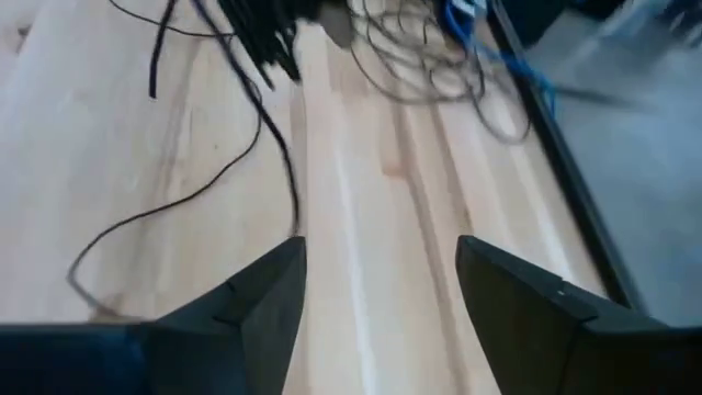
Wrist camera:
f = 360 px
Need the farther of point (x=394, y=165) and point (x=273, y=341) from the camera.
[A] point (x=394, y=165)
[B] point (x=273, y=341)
A
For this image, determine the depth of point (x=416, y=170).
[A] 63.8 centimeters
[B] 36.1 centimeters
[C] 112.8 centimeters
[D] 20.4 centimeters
B
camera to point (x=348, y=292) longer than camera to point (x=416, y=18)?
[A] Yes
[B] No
B
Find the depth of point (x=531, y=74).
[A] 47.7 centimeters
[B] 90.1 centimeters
A
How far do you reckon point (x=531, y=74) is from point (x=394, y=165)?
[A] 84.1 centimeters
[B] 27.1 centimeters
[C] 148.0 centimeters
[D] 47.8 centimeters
B
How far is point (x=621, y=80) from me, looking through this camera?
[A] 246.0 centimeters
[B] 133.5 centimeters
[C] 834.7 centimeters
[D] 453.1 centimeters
A
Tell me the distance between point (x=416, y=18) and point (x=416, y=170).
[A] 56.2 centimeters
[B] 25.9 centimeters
B
